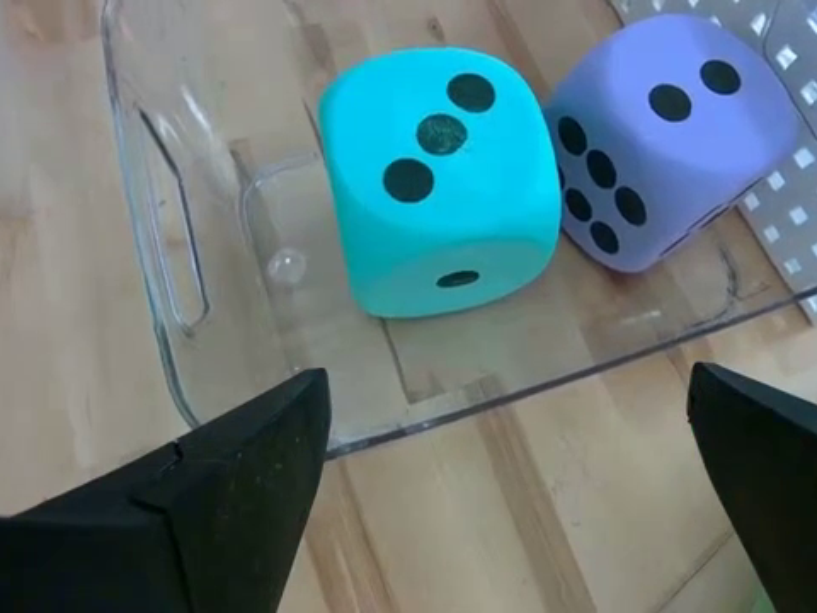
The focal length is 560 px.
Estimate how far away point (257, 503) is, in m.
0.077
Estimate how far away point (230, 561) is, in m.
0.071
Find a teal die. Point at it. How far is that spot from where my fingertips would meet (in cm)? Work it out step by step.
Where the fingertips would meet: pixel (525, 398), depth ≈ 10.9 cm
Teal die: pixel (441, 162), depth ≈ 19.0 cm
Ahead = object depth - fingertip depth = 19.0 - 10.9 = 8.1 cm
Right of the fingertips ≈ -2.1 cm
Down from the fingertips ≈ -6.7 cm
Total distance = √(ahead² + right² + down²) = √(8.1² + (-2.1)² + (-6.7)²) = 10.7 cm
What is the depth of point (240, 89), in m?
0.286
